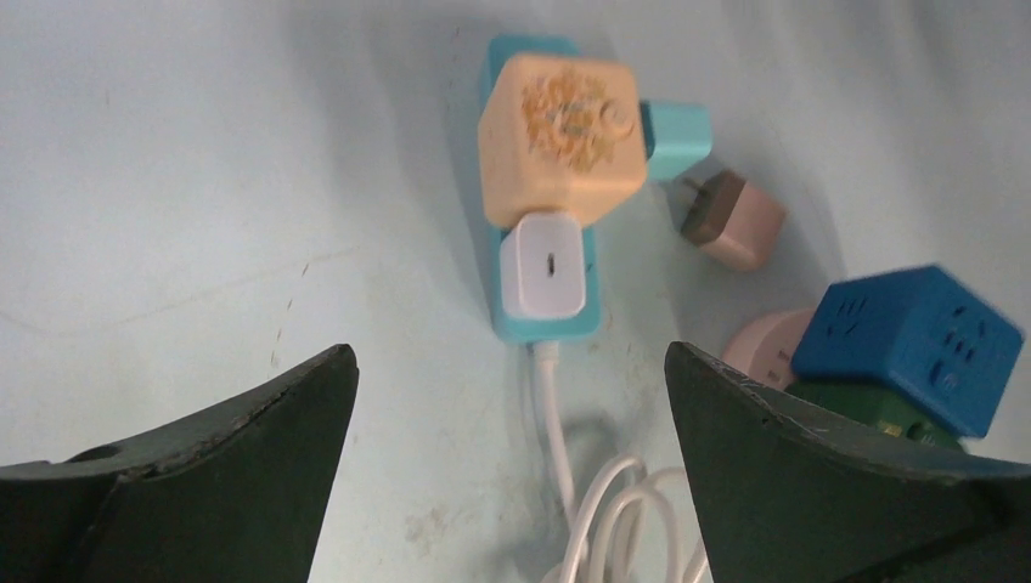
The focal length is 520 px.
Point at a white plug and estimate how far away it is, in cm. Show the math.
Position in the image: (542, 245)
Edges: (542, 211), (542, 320)
Apparent size = 320 - 211 = 109 px
True size: about 4.4 cm
Depth = focal length * true size / apparent size = 520 * 4.4 / 109 = 21.0 cm
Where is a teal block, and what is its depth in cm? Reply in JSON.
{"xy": [677, 124], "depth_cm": 23.7}
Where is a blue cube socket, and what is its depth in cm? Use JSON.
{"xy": [903, 333], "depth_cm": 22.4}
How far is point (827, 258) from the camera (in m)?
0.324
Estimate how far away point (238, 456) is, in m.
0.085
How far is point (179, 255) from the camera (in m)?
0.253
